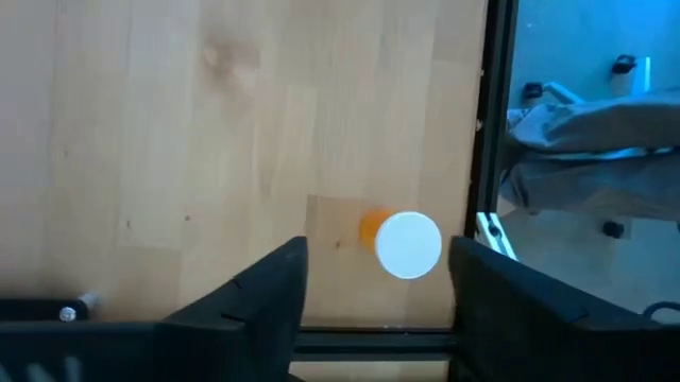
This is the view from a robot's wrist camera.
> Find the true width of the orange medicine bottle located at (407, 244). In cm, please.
4.5
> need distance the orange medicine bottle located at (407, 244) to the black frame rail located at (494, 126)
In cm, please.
15.7
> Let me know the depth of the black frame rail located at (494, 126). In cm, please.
31.4
